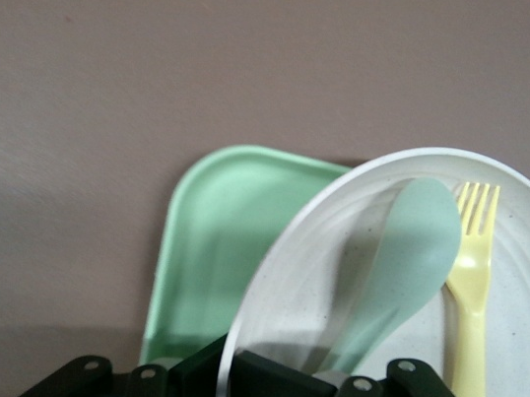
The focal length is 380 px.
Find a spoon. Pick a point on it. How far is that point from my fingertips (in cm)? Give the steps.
Where the fingertips would meet: at (238, 359), depth ≈ 16.4 cm
Spoon: at (420, 242), depth ≈ 15.0 cm
Forward = object depth − fingertip depth = 15.0 − 16.4 = -1.4 cm
Right of the fingertips ≈ 7.3 cm
Down from the fingertips ≈ -5.1 cm
Total distance = √(forward² + right² + down²) = √((-1.4)² + 7.3² + (-5.1)²) = 9.0 cm
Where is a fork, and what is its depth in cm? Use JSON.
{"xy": [470, 275], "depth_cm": 16.1}
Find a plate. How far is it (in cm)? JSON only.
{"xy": [289, 313], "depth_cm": 14.8}
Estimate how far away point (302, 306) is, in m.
0.15
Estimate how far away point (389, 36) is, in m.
0.20
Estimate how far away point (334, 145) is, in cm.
18.6
